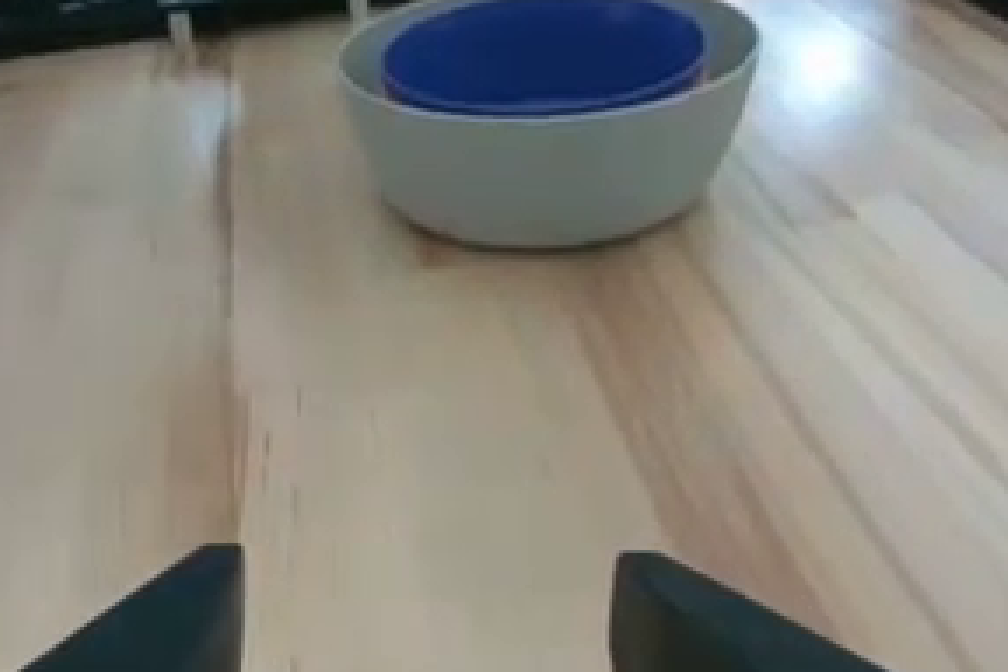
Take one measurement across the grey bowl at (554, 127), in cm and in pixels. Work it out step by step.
Actual size ≈ 14.3 cm
Edge pixels: (351, 113), (740, 113)
Size in the image = 740 - 351 = 389 px
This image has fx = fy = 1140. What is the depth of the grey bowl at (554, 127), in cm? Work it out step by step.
Depth = focal length * actual size / size in the image = 1140 * 14.3 / 389 = 41.9 cm
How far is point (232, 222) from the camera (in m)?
0.485
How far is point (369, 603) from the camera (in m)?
0.305
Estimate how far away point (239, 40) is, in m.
0.680
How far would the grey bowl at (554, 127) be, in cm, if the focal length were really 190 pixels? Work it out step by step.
Depth = focal length * actual size / size in the image = 190 * 14.3 / 389 = 7.0 cm
